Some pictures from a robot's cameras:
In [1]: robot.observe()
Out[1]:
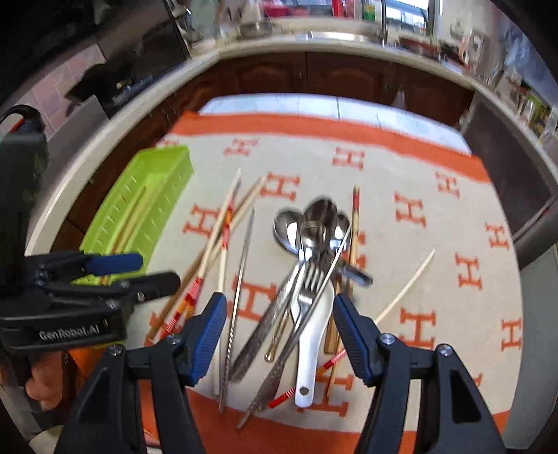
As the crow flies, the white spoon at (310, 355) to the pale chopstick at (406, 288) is 5in.
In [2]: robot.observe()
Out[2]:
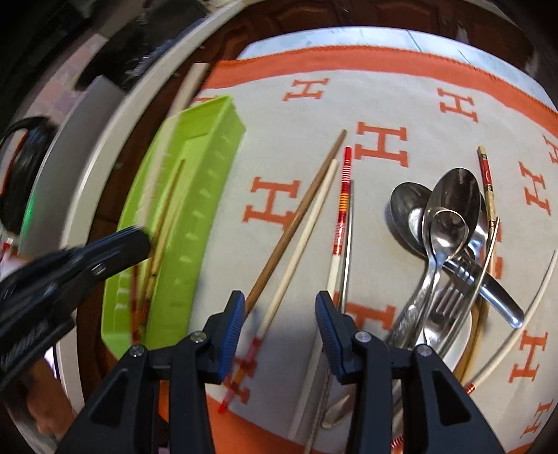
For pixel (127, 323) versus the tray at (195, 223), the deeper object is pixel (127, 323).
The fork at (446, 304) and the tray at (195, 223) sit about 8in from each other.
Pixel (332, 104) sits 7in from the camera.
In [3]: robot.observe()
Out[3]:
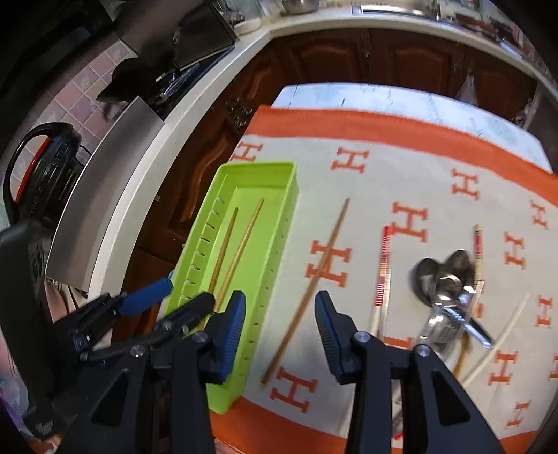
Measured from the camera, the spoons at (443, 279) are 7in away.
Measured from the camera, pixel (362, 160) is 11in away.
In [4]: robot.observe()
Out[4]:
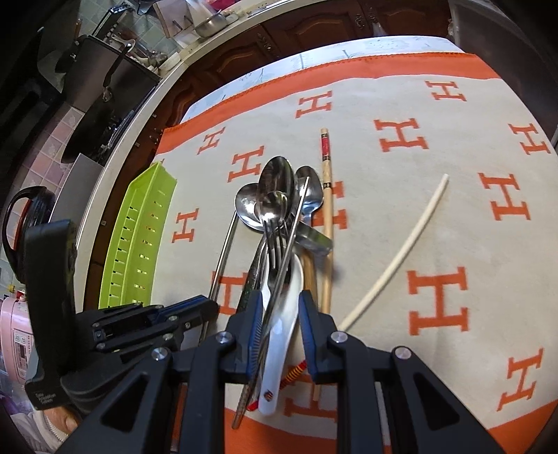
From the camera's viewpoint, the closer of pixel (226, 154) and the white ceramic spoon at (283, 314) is the white ceramic spoon at (283, 314).
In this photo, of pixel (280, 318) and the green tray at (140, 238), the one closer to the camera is pixel (280, 318).
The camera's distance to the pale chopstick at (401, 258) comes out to 5in.
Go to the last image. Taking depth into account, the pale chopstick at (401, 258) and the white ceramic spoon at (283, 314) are 4in apart.
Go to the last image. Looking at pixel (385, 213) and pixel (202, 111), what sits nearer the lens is pixel (385, 213).
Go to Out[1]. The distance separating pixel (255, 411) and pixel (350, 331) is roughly 5in.
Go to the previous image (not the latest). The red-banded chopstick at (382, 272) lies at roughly 8in from the camera.
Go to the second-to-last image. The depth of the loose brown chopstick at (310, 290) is 9in.
